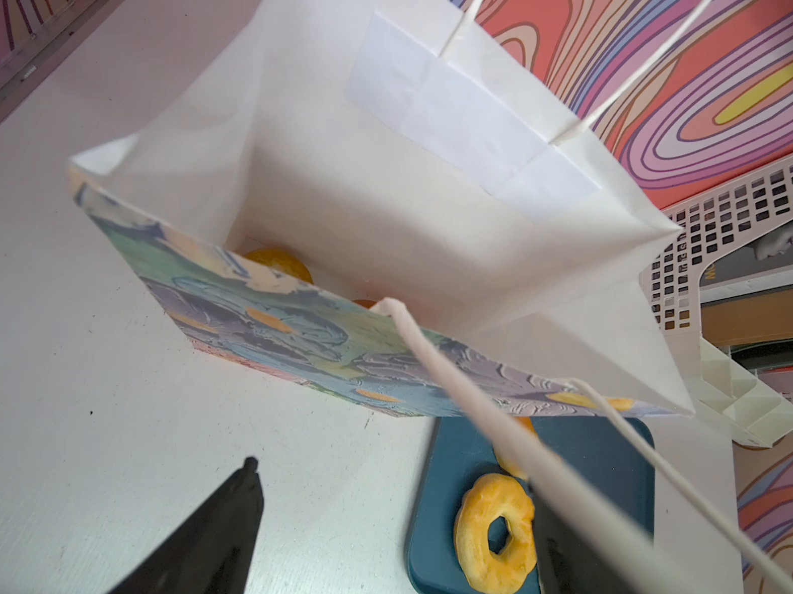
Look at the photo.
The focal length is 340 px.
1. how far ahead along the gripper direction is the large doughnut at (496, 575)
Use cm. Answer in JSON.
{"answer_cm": 11.9}
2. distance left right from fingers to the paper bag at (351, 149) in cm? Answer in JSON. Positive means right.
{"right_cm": -2.3}
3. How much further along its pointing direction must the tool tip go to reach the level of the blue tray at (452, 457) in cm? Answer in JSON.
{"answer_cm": 19.7}
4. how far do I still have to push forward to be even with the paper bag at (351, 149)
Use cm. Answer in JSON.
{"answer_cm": 14.8}
